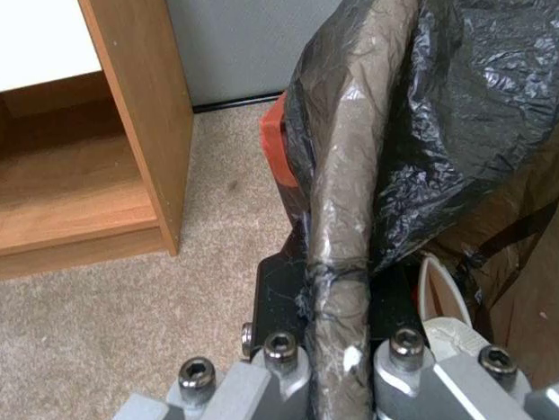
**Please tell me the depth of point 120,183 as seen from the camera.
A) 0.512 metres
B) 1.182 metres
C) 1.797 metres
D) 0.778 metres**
D

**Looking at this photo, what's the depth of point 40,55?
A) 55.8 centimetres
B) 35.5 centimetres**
A

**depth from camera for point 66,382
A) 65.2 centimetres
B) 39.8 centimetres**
A

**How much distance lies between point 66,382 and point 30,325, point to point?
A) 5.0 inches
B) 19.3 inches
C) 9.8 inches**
A

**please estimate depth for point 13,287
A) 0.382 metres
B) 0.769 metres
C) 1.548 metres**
B

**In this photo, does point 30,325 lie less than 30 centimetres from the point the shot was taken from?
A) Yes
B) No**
B

